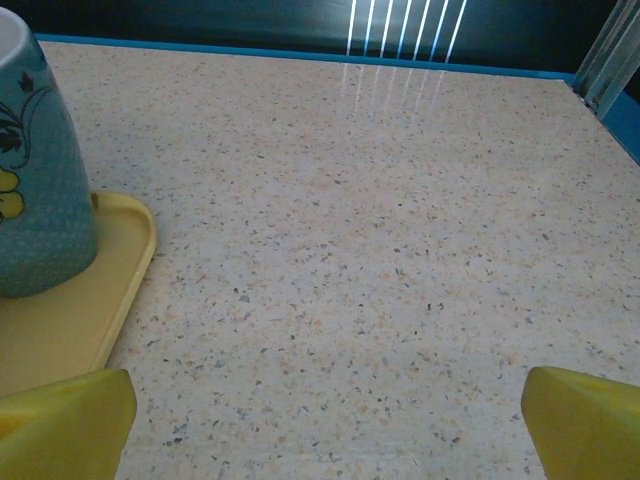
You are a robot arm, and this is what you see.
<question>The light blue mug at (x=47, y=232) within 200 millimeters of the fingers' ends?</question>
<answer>Yes</answer>
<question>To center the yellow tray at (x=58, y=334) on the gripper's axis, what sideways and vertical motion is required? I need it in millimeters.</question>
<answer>left: 118, down: 40</answer>
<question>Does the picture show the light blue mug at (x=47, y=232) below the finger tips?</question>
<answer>No</answer>
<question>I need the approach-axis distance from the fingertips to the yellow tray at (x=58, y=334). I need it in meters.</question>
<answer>0.068</answer>
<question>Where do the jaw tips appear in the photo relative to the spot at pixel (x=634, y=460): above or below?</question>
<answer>Above</answer>
